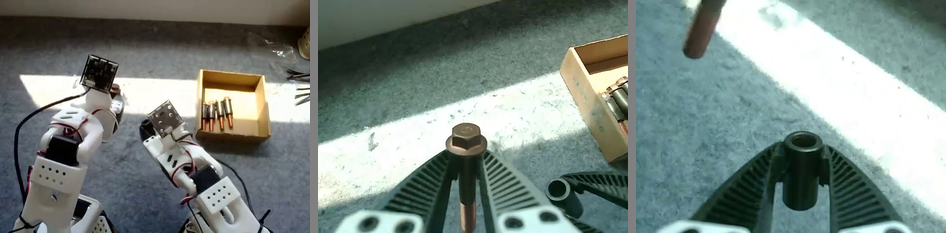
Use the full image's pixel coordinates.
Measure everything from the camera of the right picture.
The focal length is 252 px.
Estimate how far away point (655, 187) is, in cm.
20.3
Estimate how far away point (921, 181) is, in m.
0.23
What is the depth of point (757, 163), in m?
0.10
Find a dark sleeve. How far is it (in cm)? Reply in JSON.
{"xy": [801, 168], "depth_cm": 10.7}
